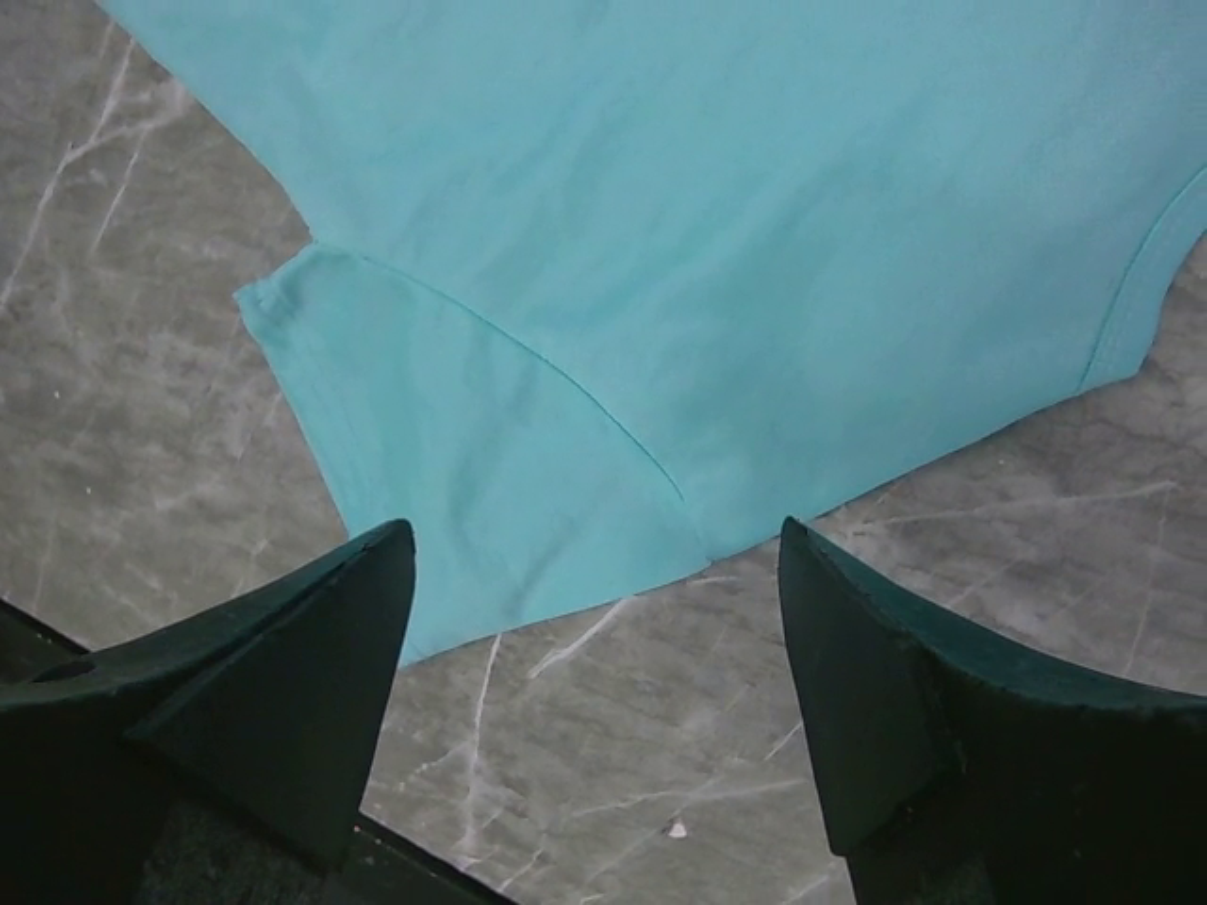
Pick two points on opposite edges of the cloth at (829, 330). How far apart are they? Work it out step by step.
True span ≈ 30.9 cm
Edges: (251, 330), (1155, 330)
Span in the image = 1155 - 251 = 904 px
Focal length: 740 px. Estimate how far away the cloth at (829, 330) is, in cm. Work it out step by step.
Depth = focal length × true span / span in the image = 740 × 30.9 / 904 = 25.3 cm
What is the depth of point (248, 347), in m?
0.293
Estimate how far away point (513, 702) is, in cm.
29.2
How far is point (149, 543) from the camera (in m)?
0.327
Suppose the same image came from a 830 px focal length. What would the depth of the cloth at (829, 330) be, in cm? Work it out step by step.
Depth = focal length × true span / span in the image = 830 × 30.9 / 904 = 28.4 cm
